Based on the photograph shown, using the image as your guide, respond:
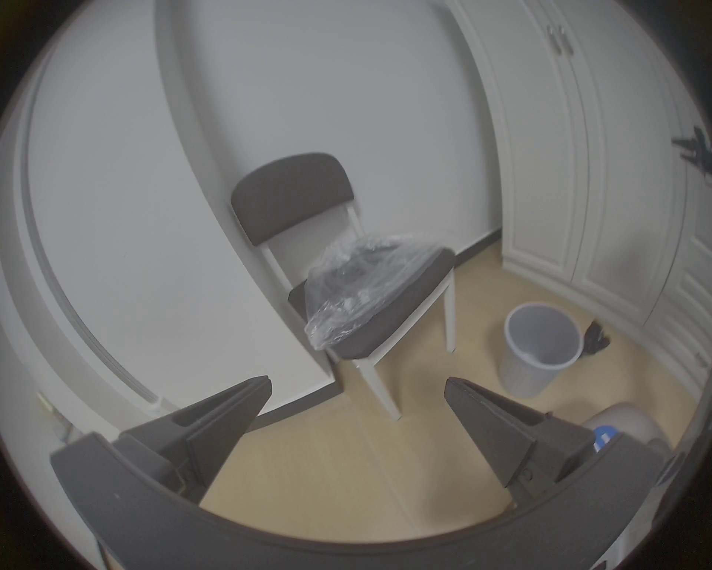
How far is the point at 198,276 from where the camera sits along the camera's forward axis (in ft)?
1.208

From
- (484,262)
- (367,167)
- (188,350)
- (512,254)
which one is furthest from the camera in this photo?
(484,262)

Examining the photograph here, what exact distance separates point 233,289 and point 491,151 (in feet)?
4.692

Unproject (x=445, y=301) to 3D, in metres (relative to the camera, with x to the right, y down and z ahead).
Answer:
(0.274, 0.048, 0.553)

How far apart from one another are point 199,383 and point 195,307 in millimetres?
298

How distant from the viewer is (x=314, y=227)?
2.251 ft

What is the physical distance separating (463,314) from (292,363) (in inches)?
29.47

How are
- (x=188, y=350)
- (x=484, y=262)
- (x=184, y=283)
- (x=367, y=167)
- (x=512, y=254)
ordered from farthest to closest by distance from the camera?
1. (x=484, y=262)
2. (x=512, y=254)
3. (x=367, y=167)
4. (x=188, y=350)
5. (x=184, y=283)

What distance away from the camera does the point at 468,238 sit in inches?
40.82

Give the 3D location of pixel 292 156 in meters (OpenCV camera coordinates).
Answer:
(-0.201, -0.403, 0.510)

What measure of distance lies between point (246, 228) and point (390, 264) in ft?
1.316

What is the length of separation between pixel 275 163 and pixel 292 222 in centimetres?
18.9

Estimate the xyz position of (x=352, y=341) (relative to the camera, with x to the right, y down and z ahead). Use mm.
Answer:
(-8, 99, 333)

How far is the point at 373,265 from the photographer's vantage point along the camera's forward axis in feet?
1.527

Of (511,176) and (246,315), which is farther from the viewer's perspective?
(511,176)

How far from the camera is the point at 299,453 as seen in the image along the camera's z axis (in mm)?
536

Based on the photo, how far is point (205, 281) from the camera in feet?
1.246

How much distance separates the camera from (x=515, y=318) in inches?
18.42

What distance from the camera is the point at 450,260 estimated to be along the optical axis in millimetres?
444

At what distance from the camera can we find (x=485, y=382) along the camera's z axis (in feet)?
1.774

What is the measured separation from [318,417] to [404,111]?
128.2cm

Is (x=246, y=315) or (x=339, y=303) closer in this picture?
(x=339, y=303)

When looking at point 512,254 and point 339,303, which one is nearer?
point 339,303
